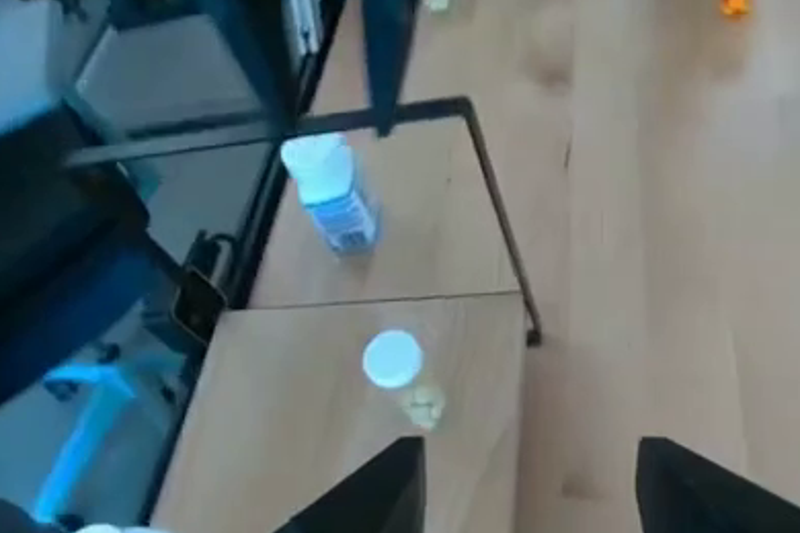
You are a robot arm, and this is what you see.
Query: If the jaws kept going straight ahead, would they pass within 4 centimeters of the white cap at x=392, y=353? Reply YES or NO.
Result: NO.
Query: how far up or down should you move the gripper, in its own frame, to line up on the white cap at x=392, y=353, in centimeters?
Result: Move 5.3 centimeters down.
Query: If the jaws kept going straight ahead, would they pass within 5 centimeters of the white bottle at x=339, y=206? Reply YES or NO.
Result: NO.
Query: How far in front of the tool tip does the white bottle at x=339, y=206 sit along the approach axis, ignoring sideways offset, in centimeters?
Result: The white bottle at x=339, y=206 is 35.6 centimeters ahead.
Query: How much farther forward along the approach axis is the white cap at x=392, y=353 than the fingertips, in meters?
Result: The white cap at x=392, y=353: 0.184 meters.
